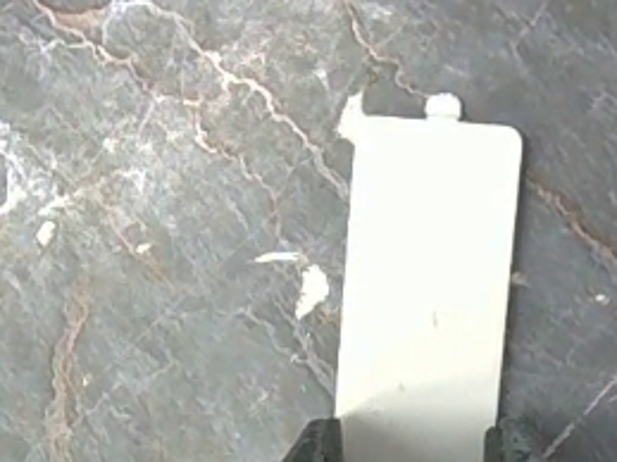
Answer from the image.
depth of the spot at pixel (279, 27) - 15 cm
the spot at pixel (379, 170) z distance from camera - 15 cm
viewer distance to the spot at pixel (282, 225) - 16 cm
the spot at pixel (115, 113) → the spot at pixel (282, 225) length - 3 cm
the spot at pixel (415, 196) camera distance - 15 cm
the spot at pixel (1, 363) depth (from camera) - 17 cm
